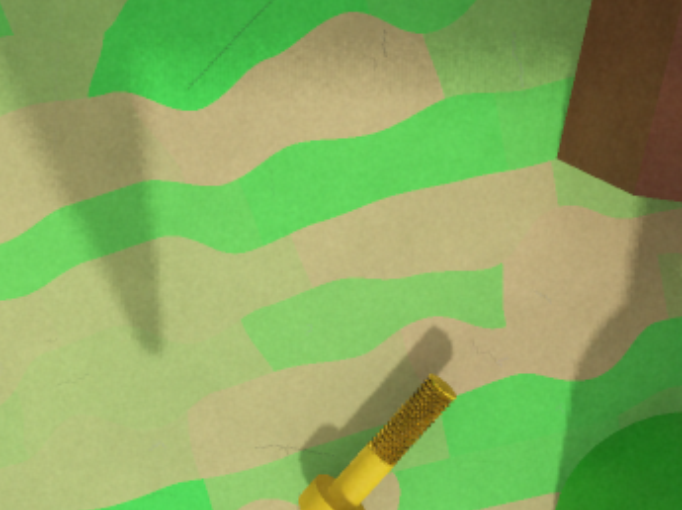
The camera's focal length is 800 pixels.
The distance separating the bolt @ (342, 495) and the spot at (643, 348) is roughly 2.2 inches.
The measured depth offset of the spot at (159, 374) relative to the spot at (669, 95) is 1.6 inches.
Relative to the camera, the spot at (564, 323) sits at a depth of 5.3 inches.
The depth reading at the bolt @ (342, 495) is 5.2 inches.
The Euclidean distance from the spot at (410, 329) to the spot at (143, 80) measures 2.3 inches.
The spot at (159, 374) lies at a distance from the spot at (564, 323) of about 2.7 inches.
